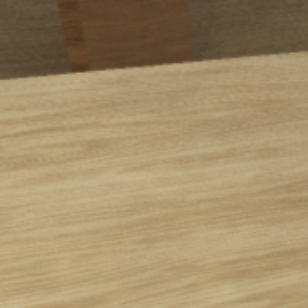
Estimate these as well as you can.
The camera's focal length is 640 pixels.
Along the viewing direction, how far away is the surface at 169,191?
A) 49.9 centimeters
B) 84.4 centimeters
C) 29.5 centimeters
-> A)
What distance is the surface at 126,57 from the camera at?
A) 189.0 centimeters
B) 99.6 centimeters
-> A)
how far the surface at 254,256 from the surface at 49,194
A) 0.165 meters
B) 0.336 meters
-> A)
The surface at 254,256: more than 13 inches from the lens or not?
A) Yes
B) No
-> A)
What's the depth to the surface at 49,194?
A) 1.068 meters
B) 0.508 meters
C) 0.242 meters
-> B)
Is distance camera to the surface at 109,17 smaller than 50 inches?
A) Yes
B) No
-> B)
